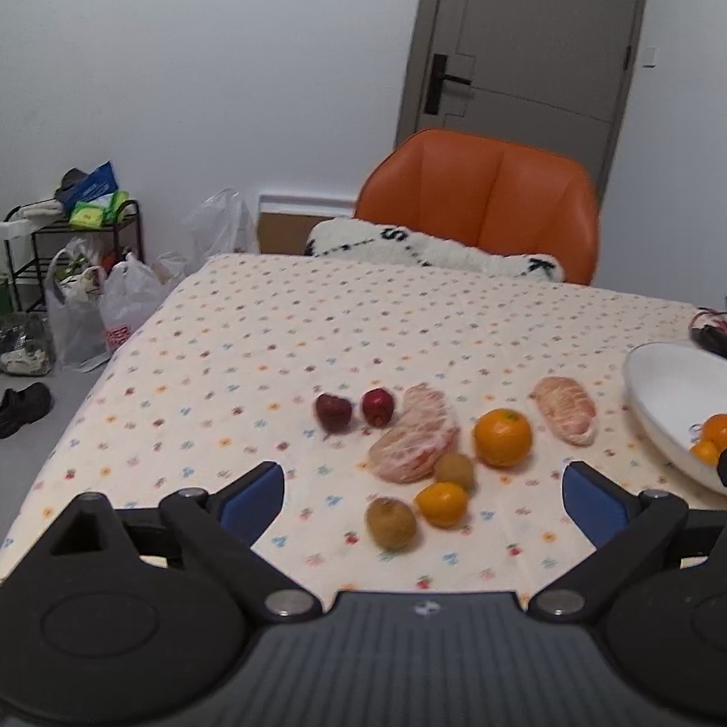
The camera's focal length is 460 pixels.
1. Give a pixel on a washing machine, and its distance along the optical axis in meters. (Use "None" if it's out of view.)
None
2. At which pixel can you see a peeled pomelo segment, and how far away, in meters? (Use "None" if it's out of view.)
(416, 439), 0.28 meters
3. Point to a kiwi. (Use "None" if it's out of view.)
(453, 471)
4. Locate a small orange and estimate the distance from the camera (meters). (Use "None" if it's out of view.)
(443, 503), 0.24 meters
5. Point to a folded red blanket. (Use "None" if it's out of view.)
None
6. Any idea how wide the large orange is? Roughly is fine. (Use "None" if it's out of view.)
around 0.04 meters
